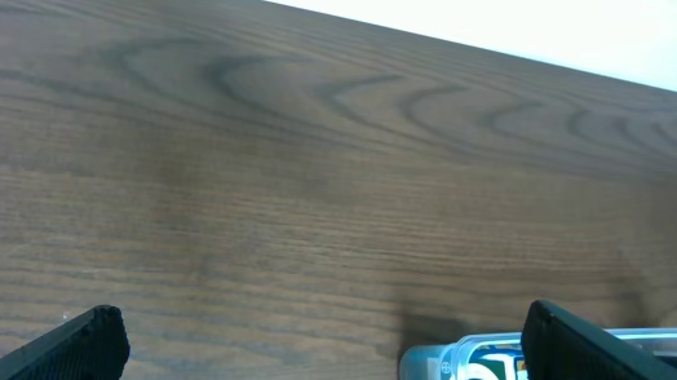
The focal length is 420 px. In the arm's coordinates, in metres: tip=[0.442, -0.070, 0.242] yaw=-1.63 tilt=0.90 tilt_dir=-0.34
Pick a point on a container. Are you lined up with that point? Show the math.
Container: pixel (434, 363)
Going straight down, the gripper lands at: (199, 340)
Gap right in the picture ≈ 0.166 m
Gap up in the picture ≈ -0.014 m
Picture right, in the arm's axes = (cos(yaw), sin(yaw)) = (cos(-1.63), sin(-1.63)) = (-0.059, -0.998)
Picture up, in the arm's axes = (-sin(yaw), cos(yaw)) = (0.998, -0.059)
Move = gap right * picture right + gap up * picture up = 0.166 * (-0.059, -0.998) + (-0.014) * (0.998, -0.059) = (-0.024, -0.165) m
New position = tip + move = (0.442, -0.070) + (-0.024, -0.165) = (0.418, -0.235) m
Length of the move = sqrt((-0.024)^2 + (-0.165)^2) = 0.167 m
Lined up (within 0.02 m)? 0.167 >= 0.02, so no
